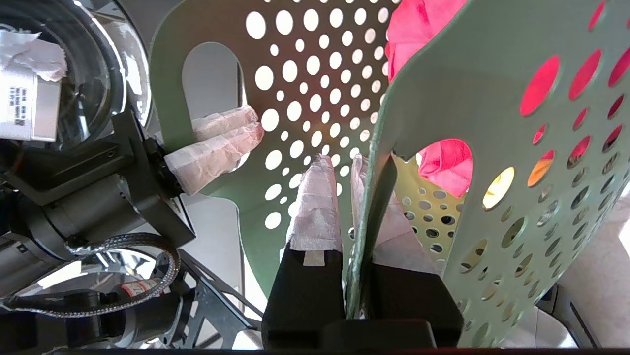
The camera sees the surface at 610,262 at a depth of 53.0 centimetres.
